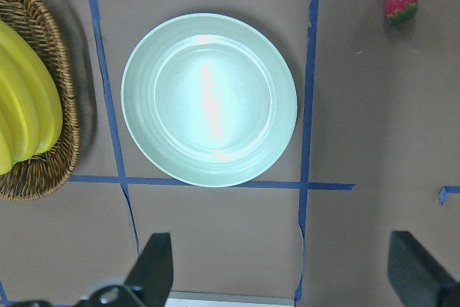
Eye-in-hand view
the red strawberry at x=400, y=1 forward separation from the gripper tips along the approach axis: 9 inches.
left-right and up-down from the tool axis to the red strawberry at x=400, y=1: 5 inches to the right / 5 inches up.
